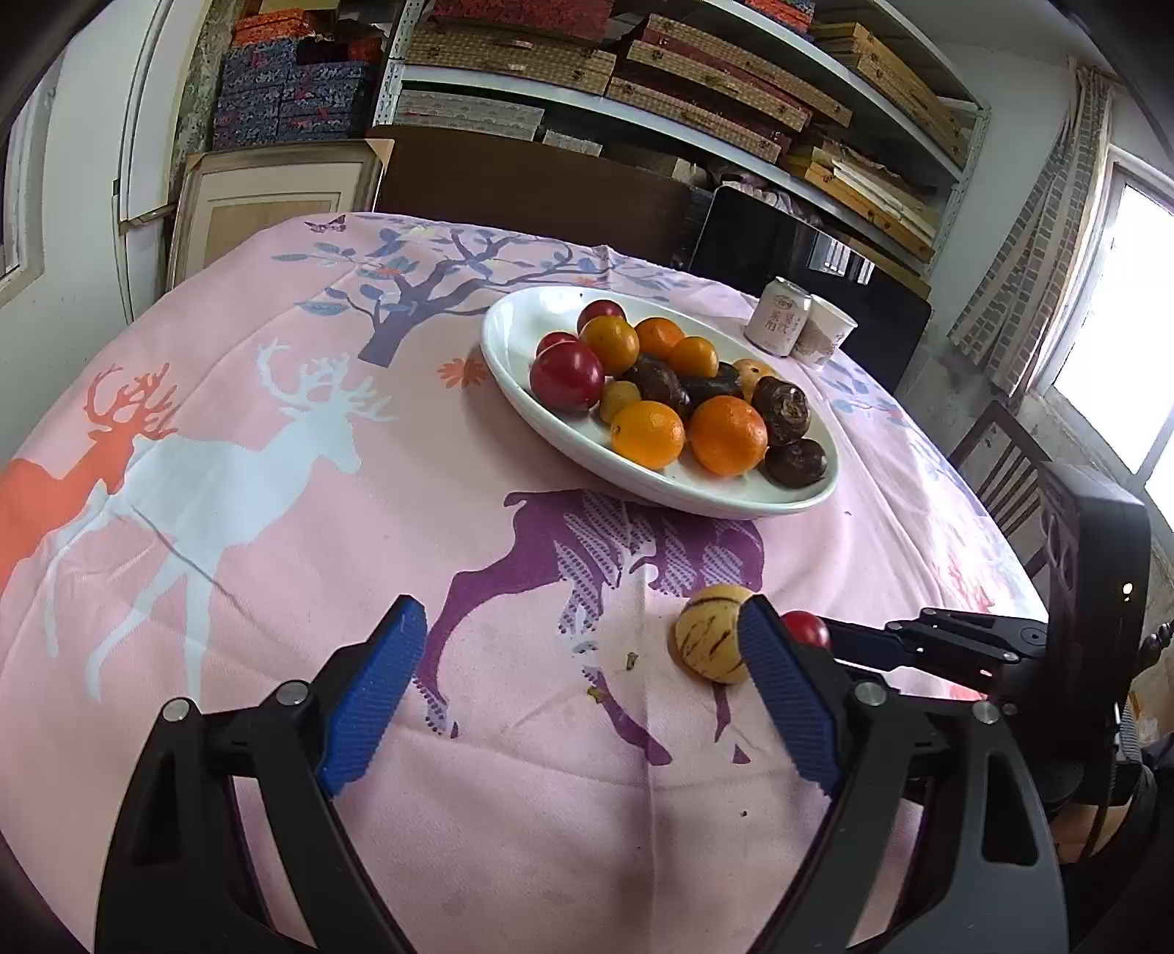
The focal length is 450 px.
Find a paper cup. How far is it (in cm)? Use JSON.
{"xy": [825, 329], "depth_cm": 48.2}
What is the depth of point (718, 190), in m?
0.962
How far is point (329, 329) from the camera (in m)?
0.268
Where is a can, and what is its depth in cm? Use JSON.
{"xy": [784, 306], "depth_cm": 46.9}
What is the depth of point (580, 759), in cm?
13.0
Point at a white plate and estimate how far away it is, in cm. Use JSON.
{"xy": [523, 316], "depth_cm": 30.0}
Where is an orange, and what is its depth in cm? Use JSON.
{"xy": [727, 432], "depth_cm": 23.7}
